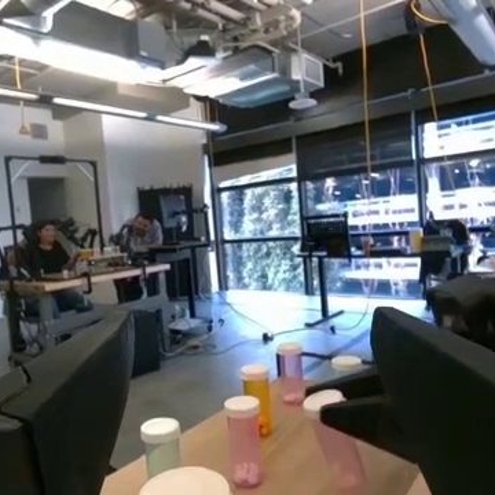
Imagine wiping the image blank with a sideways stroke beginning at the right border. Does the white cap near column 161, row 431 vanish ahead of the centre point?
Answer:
no
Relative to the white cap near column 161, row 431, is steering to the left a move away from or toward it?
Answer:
toward
